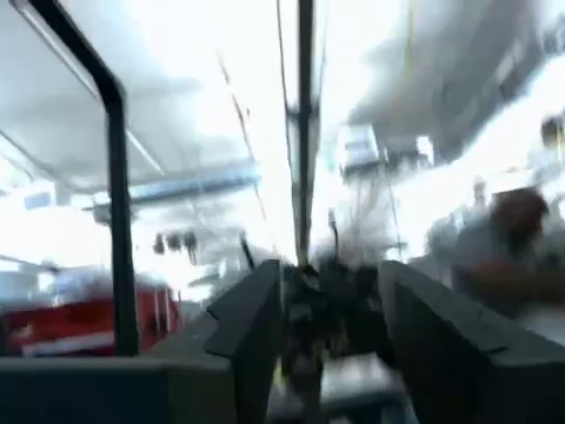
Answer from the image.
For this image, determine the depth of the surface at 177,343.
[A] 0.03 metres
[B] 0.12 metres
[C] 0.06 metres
C

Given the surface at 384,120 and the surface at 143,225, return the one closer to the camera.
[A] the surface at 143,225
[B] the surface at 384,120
B

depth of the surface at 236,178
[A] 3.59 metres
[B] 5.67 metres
A

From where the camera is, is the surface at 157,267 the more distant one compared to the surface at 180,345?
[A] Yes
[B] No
A

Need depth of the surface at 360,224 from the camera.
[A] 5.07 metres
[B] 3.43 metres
B

